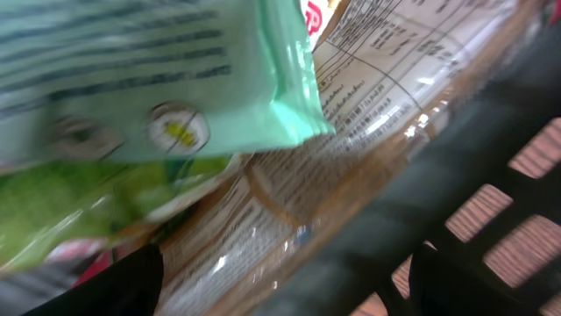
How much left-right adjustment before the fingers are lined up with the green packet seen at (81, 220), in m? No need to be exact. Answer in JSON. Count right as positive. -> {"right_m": -0.06}
